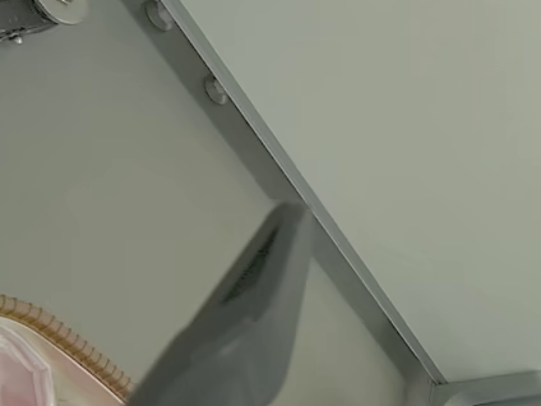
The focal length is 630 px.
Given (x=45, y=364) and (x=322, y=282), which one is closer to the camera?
(x=45, y=364)

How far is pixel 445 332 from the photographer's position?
85.6 centimetres

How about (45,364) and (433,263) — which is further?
(433,263)

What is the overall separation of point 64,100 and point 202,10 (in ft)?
0.522

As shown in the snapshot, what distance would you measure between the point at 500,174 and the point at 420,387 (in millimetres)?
482

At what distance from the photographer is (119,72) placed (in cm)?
69.0

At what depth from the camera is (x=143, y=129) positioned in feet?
2.290

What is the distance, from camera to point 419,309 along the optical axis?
0.846 meters

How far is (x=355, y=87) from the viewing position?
65.4 centimetres

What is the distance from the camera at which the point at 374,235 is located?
783 mm

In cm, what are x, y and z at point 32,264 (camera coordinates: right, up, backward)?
(-19.2, -5.1, -57.2)

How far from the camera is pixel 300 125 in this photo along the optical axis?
28.00 inches

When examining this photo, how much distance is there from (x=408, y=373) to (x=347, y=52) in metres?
0.588

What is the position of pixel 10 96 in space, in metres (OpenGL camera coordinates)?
(-0.218, 0.093, -0.595)

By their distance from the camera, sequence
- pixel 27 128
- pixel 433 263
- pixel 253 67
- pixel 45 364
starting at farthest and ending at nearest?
pixel 433 263, pixel 253 67, pixel 27 128, pixel 45 364

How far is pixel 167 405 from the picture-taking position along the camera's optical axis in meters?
0.074

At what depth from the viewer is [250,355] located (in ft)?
0.273

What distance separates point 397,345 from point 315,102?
48.3 cm

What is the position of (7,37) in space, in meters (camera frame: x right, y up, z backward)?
(-0.216, 0.140, -0.578)

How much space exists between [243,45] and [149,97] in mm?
119

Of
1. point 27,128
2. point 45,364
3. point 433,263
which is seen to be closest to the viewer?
point 45,364

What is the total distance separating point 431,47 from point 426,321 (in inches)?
16.50

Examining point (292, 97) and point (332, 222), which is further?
point (332, 222)
